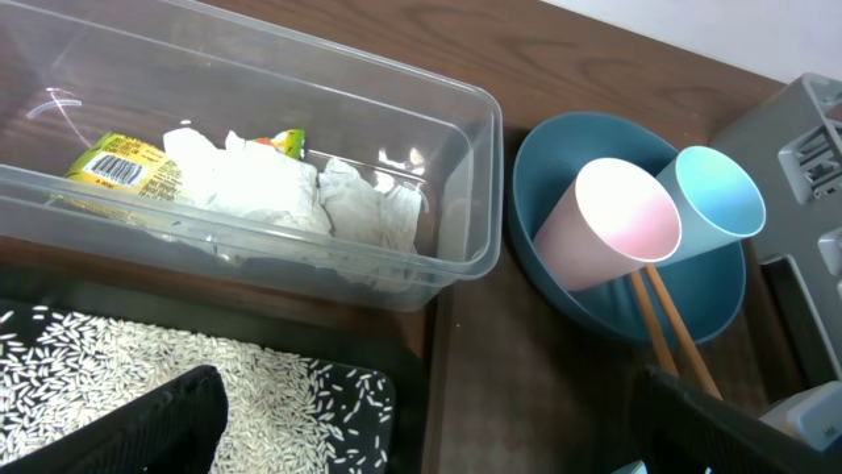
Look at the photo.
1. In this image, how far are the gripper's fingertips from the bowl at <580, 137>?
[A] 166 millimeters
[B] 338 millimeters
[B] 338 millimeters
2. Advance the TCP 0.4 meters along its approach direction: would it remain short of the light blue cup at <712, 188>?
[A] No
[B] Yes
[A] No
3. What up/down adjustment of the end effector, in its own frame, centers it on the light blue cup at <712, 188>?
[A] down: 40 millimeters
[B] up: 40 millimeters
[A] down: 40 millimeters
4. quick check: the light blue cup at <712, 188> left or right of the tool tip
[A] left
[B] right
[B] right
